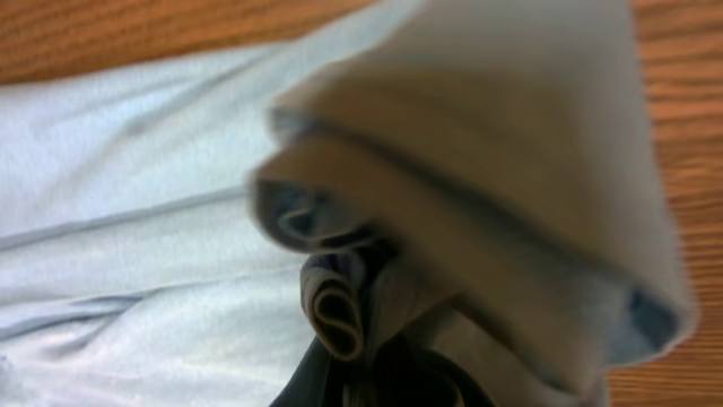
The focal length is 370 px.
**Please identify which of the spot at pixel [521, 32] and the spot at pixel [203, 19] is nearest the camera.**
The spot at pixel [521, 32].

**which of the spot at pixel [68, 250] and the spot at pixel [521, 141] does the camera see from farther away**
The spot at pixel [68, 250].

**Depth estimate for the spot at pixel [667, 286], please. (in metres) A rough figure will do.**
Approx. 0.15 m.

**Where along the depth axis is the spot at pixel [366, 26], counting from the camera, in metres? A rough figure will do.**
Approx. 0.15 m.

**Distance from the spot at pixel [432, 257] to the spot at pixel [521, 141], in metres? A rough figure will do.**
Approx. 0.06 m.

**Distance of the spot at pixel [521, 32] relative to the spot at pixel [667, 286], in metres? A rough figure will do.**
Approx. 0.12 m.

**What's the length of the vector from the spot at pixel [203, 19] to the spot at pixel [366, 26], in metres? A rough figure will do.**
Approx. 0.07 m.

